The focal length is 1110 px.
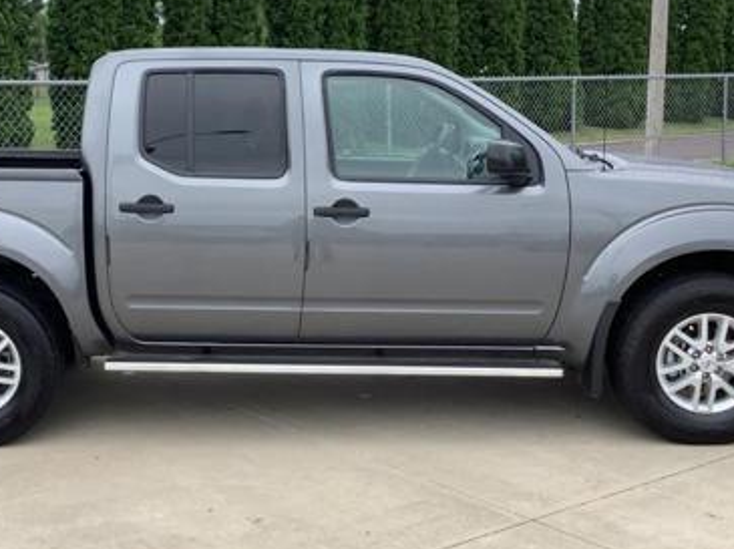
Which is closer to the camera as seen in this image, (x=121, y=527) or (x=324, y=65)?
(x=121, y=527)

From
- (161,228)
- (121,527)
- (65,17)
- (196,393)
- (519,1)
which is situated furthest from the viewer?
(519,1)

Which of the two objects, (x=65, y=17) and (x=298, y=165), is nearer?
(x=298, y=165)

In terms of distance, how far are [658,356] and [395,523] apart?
1.67m

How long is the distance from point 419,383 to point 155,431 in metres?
1.66

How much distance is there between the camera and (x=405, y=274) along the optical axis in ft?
17.0

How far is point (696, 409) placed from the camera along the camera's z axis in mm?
5383

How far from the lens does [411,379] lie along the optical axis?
21.2 ft

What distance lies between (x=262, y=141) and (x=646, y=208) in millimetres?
1805

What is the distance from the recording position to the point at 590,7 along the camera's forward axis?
28225 mm

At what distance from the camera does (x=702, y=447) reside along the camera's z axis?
17.7 ft

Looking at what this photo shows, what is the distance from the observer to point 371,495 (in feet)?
15.2

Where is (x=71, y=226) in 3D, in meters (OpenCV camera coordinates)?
(-1.36, -0.22, 5.00)

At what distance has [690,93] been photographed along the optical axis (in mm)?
26907

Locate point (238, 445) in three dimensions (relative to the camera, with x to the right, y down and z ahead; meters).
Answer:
(-0.61, 0.81, 5.24)

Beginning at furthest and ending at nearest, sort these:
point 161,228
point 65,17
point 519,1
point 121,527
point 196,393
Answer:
point 519,1 → point 65,17 → point 196,393 → point 161,228 → point 121,527

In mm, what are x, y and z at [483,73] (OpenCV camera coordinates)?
(2483, -4320, 24134)

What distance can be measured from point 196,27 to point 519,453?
44.6 feet

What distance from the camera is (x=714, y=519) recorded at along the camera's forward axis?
4.51 meters

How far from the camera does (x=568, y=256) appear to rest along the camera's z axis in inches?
206

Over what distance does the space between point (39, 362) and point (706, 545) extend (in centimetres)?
293

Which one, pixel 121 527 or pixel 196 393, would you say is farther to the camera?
pixel 196 393

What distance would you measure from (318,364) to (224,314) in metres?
0.50
